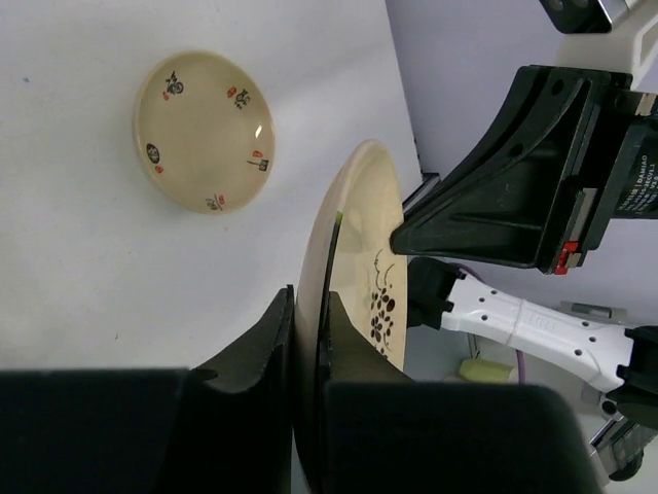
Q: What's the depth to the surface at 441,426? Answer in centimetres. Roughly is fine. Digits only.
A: 3
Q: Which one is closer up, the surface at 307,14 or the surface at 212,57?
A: surface at 212,57
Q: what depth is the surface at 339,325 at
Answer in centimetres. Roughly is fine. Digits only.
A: 11
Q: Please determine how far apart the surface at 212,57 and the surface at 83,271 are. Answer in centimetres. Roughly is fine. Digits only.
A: 23
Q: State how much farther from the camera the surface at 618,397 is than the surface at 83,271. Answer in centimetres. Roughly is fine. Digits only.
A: 8
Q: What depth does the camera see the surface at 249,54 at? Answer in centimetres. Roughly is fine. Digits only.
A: 43
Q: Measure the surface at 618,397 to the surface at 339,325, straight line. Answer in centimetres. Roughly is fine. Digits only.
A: 45
